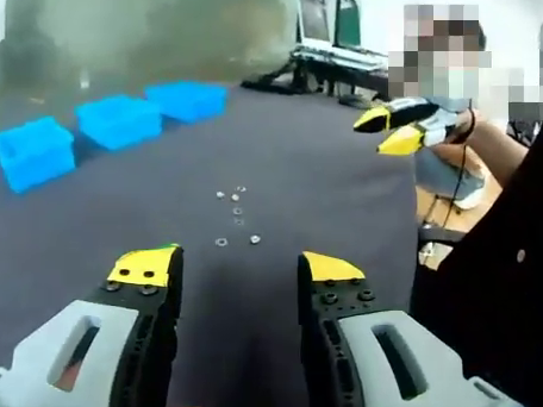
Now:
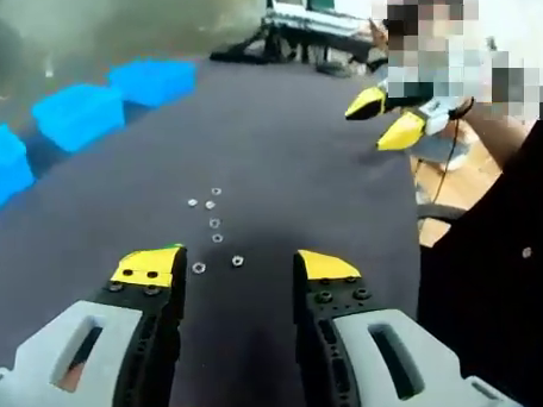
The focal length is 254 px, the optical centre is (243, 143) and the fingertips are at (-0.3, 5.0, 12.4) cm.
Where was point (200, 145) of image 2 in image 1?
[228, 155]
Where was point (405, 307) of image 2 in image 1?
[406, 311]
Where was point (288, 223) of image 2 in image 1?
[299, 228]
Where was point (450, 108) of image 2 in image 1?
[448, 124]
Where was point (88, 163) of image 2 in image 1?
[124, 162]
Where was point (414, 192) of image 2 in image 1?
[421, 213]
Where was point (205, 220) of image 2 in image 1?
[229, 209]
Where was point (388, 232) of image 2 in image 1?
[389, 243]
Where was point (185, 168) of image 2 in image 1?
[213, 171]
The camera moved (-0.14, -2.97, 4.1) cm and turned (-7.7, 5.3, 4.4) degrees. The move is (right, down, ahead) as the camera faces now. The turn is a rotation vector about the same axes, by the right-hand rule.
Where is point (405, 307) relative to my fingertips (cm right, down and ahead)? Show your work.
Match in image 1: (406, 311)
Lens distortion: too large to triangulate
Depth by eye ≈ 13.1 cm
Right of the camera ≈ 12.2 cm
Down from the camera ≈ 12.4 cm
From the fingertips = (right, down, depth) - fingertips = (12.2, 12.4, 13.1) - (-0.3, 5.0, 12.4) = (12.5, 7.4, 0.7) cm
Between the fingers? no
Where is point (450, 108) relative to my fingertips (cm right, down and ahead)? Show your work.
Match in image 1: (448, 124)
Lens distortion: significant, but it mostly cancels in the depth
Without the rotation = (448, 124) rotated by (7.7, -5.3, -4.4) degrees = (413, 77)
Disparity in x = 413 - 450 = -37 px
Pixels from centre = 413 - 243 = 170 px
Depth = (focal length × move right - pixels from centre × move ahead) / disparity = (254 × (-0.14) - 170 × 4.1) / (-37) = (-35.56 - 697) / (-37) = -732.56 / (-37) = 19.8 cm
Right of the camera ≈ 21.7 cm
Down from the camera ≈ -3.6 cm
From the fingertips = (right, down, depth) - fingertips = (21.7, -3.6, 19.8) - (-0.3, 5.0, 12.4) = (22.0, -8.6, 7.4) cm
Between the fingers? no
